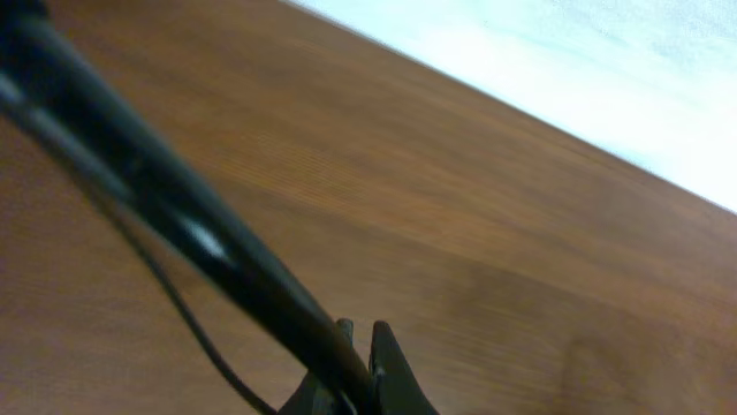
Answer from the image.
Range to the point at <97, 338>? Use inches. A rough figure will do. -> 9 inches
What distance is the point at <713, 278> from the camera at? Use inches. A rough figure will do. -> 16 inches
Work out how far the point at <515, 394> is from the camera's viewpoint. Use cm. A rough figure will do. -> 31 centimetres
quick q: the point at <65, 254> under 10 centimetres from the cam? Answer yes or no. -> no
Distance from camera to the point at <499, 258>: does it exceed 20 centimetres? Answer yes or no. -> yes
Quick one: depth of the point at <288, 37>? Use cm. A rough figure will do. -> 30 centimetres
